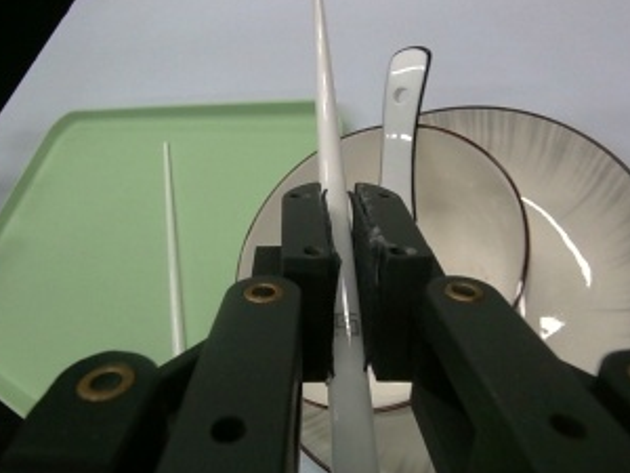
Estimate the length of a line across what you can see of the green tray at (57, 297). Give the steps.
Real size ≈ 27.0 cm
Edges: (19, 412), (205, 105)
Size in the image = sqrt((205 - 19)^2 + (412 - 105)^2) = 359 px
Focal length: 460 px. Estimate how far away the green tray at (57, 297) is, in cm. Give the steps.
Distance from the camera = focal length * real size / size in the image = 460 * 27.0 / 359 = 34.6 cm
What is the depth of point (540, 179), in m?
0.214
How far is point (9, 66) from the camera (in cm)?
105.3
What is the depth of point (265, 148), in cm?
32.7
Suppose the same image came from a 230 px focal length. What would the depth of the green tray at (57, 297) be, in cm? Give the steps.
Distance from the camera = focal length * real size / size in the image = 230 * 27.0 / 359 = 17.3 cm
